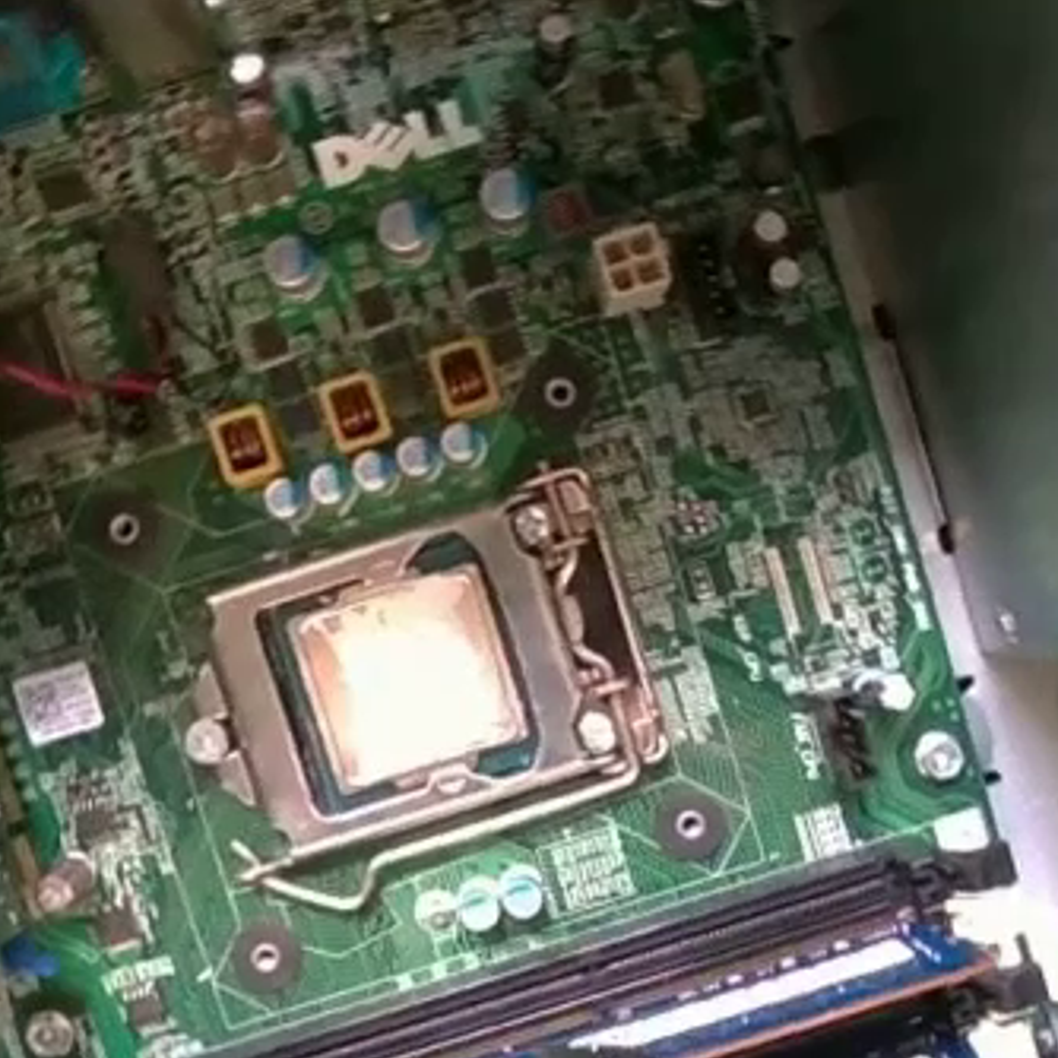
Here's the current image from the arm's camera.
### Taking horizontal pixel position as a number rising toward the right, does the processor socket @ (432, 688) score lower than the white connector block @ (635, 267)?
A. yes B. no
A

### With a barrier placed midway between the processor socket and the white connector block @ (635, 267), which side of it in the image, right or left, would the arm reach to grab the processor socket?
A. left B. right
A

